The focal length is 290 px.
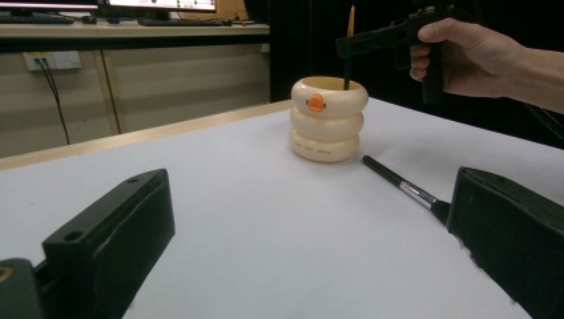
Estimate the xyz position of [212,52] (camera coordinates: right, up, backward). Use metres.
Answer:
(-0.391, 0.599, -1.602)

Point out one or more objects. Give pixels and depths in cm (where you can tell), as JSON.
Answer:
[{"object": "stick", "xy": [351, 25]}, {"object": "holder", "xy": [329, 120], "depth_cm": 36.2}, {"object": "brush", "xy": [405, 186], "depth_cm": 33.6}]

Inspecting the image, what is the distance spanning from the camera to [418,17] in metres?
0.313

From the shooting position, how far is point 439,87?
36.3 cm

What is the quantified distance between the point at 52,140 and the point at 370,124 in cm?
134.1

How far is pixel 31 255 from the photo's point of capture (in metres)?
0.228

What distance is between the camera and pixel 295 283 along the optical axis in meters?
0.219

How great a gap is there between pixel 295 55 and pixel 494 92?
1.271m

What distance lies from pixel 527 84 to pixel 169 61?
1.489 metres

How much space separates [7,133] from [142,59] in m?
0.616

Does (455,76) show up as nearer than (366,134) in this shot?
Yes

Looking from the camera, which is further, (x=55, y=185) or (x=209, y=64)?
(x=209, y=64)

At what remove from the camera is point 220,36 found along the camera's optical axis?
1209mm

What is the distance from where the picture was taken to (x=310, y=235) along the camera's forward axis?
0.267 meters

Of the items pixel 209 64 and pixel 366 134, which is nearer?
pixel 366 134

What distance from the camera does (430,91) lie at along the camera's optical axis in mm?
369

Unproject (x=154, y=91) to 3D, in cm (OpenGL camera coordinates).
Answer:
(-65.3, 35.4, -147.3)

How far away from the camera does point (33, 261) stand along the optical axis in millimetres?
224
